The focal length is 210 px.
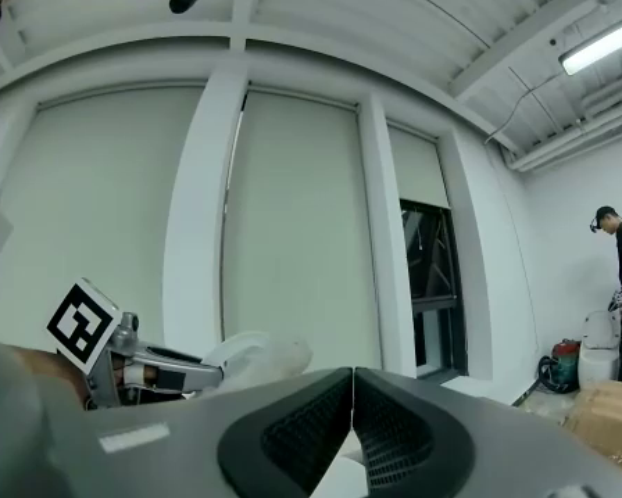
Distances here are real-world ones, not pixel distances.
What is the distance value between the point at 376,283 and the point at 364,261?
0.485ft

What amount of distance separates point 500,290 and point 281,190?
1730 millimetres

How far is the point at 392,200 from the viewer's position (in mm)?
1087

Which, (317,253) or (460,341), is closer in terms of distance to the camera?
(317,253)

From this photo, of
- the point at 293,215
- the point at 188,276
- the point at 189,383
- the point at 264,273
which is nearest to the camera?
the point at 189,383

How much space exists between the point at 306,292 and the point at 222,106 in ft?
3.518

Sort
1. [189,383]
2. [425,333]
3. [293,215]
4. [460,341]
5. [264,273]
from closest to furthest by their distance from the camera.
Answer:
[189,383], [264,273], [293,215], [460,341], [425,333]

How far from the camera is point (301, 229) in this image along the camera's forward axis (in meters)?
1.134

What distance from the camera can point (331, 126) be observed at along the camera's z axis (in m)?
1.363

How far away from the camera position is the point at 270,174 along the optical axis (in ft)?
3.853

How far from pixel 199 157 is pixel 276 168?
422mm

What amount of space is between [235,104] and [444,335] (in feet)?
7.196

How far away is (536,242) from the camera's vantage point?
5.184 feet

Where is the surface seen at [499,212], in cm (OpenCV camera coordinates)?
(165.0, -37.6, 140.9)

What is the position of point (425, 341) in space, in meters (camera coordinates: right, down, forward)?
(1.023, 0.849, 1.598)

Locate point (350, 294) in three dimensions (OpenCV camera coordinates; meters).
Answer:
(0.210, 0.248, 1.099)

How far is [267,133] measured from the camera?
48.67 inches

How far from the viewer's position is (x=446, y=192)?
5.058 feet

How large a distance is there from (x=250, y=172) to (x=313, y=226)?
0.458 metres

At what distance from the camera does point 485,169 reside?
1.511 m

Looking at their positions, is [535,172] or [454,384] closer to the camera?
[454,384]

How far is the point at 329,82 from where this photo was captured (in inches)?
50.83
